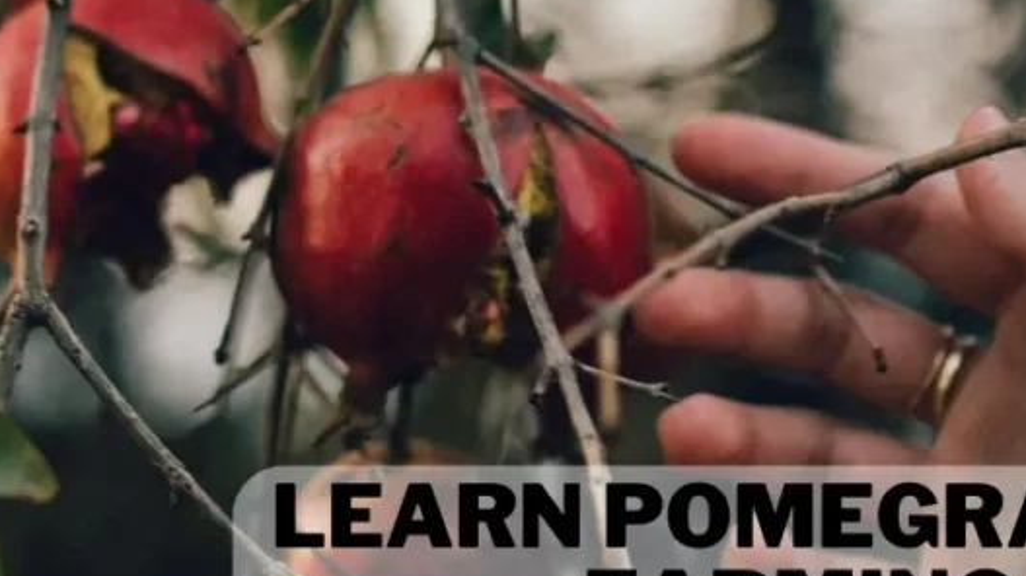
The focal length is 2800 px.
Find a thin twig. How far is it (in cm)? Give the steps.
Position in the image: (623, 146)
Endpoints: (468, 47), (818, 253)
Apparent size = √((818 − 468)² + (253 − 47)²) = 406 px
True size ≈ 9.7 cm
Depth = focal length × true size ÷ apparent size = 2800 × 9.7 ÷ 406 = 66.9 cm
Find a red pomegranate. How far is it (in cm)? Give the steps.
Position in the image: (440, 230)
Endpoints: (273, 253), (647, 195)
Apparent size = √((647 − 273)² + (253 − 195)²) = 378 px
True size ≈ 9.3 cm
Depth = focal length × true size ÷ apparent size = 2800 × 9.3 ÷ 378 = 68.9 cm
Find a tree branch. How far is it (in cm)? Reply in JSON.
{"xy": [495, 181], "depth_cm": 61.0}
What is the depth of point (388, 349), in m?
0.69
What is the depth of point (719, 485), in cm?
89.1
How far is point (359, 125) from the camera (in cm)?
68.6
